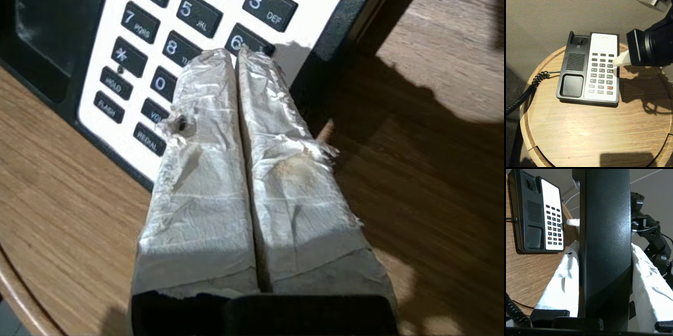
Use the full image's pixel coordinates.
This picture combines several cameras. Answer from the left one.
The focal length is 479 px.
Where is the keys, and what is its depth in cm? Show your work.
Position in the image: (201, 14)
Opposite edges: (180, 3), (217, 26)
Apparent size = √((217 - 180)² + (26 - 3)²) = 44 px
Actual size ≈ 1.5 cm
Distance from the camera = focal length · actual size / apparent size = 479 · 1.5 / 44 = 16.3 cm
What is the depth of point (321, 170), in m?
0.084
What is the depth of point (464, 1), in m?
0.150
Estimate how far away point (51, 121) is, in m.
0.262
